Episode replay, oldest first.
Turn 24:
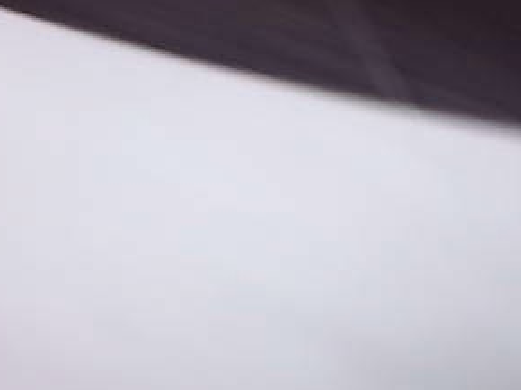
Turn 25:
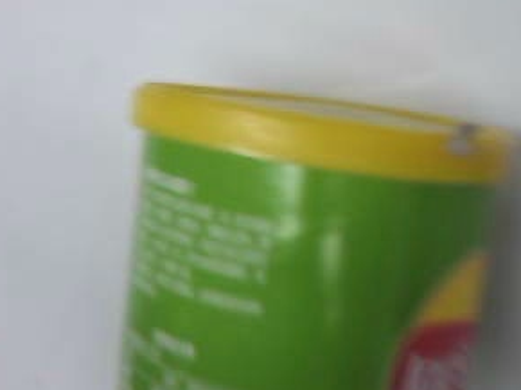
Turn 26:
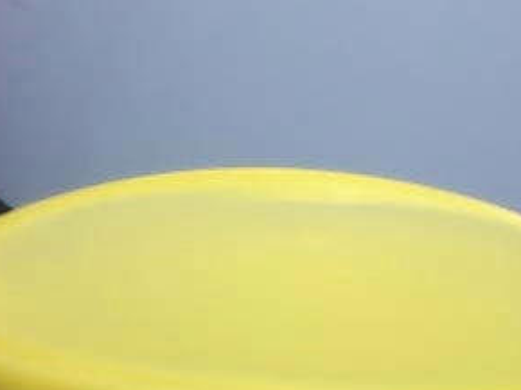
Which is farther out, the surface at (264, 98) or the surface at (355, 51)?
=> surface at (264, 98)
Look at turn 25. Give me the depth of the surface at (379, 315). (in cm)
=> 12.6
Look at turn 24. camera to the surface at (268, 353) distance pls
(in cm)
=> 25.5
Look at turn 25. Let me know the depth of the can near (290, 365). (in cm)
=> 12.6
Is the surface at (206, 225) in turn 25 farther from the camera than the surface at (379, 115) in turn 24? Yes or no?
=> No.
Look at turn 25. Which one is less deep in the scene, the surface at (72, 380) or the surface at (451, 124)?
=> surface at (451, 124)
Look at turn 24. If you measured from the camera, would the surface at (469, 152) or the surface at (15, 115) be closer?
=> surface at (469, 152)
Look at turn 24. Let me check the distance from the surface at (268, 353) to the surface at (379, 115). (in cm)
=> 8.1
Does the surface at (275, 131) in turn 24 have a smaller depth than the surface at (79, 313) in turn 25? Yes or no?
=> No.
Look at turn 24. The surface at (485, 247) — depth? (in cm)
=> 23.6
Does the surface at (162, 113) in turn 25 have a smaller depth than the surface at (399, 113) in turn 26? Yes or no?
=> Yes.
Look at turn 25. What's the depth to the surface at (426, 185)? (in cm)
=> 12.5
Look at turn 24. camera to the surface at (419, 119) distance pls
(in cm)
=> 24.7
